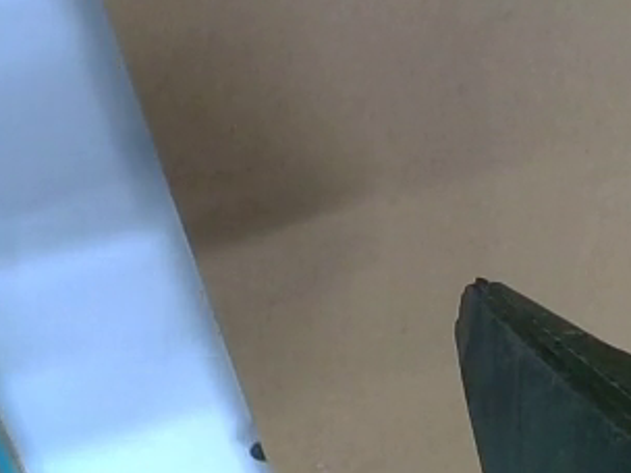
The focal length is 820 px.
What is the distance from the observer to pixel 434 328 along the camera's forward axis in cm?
21.2

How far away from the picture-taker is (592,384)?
9.8 centimetres

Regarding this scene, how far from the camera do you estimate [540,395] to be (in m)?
0.110

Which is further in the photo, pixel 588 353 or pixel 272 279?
pixel 272 279

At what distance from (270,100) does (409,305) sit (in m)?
0.068

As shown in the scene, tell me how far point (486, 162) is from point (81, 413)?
0.119 m

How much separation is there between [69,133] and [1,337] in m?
0.055

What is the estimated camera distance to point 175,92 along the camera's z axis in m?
0.163

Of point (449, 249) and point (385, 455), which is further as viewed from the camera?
point (385, 455)

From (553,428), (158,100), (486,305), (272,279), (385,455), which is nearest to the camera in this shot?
(553,428)

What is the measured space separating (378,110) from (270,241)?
0.127 ft

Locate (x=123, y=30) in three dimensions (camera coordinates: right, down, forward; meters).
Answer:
(-0.037, -0.040, 0.154)

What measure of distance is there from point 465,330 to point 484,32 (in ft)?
0.213

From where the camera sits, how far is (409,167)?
185 millimetres

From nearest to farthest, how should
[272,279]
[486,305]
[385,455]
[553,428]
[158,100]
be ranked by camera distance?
[553,428] → [486,305] → [158,100] → [272,279] → [385,455]

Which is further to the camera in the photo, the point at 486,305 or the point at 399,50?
the point at 399,50

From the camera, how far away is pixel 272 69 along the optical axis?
16.4 centimetres

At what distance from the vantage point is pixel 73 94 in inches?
6.46

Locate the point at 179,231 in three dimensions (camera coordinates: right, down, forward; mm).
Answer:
(-32, -1, 189)

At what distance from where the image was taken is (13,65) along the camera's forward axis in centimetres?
15.7

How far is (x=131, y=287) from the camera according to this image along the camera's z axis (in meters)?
0.193

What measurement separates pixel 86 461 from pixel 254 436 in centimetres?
4.7

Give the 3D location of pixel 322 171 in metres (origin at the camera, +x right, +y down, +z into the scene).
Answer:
(0.001, -0.014, 0.180)
